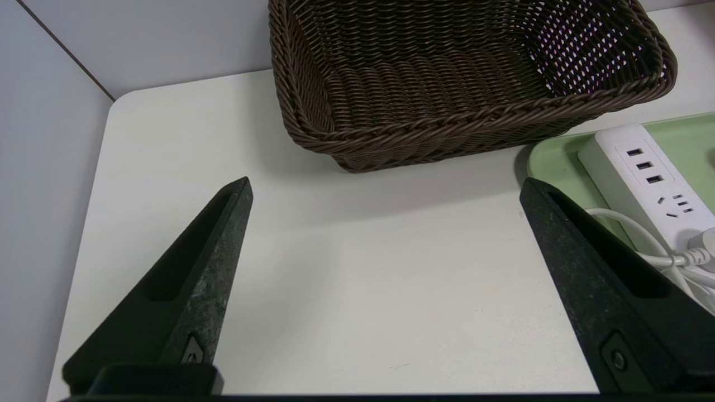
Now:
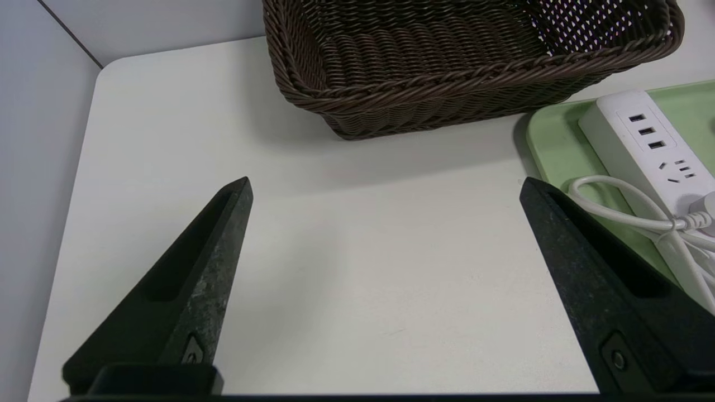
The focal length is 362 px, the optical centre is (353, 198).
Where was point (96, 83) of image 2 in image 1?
[108, 115]
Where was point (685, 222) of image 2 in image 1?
[684, 259]
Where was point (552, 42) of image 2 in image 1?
[550, 75]
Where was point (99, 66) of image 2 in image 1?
[111, 98]
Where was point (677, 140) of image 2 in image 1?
[675, 174]
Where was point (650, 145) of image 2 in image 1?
[648, 179]
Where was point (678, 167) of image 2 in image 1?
[676, 202]
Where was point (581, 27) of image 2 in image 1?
[578, 62]
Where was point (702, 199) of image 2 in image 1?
[701, 234]
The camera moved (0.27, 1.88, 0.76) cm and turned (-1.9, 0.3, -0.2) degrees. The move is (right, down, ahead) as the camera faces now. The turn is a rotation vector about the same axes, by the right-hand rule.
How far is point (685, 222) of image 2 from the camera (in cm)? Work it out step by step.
In image 1: (684, 259)
Lens distortion: small
With the camera's turn undone = (684, 259) rotated by (1.9, -0.3, 0.2) degrees = (679, 248)
Shift in y = 248 − 222 = 26 px
Pixels from centre = 248 − 198 = 50 px
Depth = (focal length × move down − pixels from centre × move ahead) / shift = (362 × 1.88 − 50 × 0.76) / 26 = (680.56 − 38) / 26 = 642.56 / 26 = 24.7 cm
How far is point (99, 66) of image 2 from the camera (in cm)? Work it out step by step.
In image 1: (111, 98)
Lens distortion: small
With the camera's turn undone = (111, 98) rotated by (1.9, -0.3, 0.2) degrees = (106, 84)
Shift in y = 84 − 66 = 18 px
Pixels from centre = 84 − 198 = -114 px
Depth = (focal length × move down − pixels from centre × move ahead) / shift = (362 × 1.88 − (-114) × 0.76) / 18 = (680.56 − (-86.64)) / 18 = 767.2 / 18 = 42.6 cm
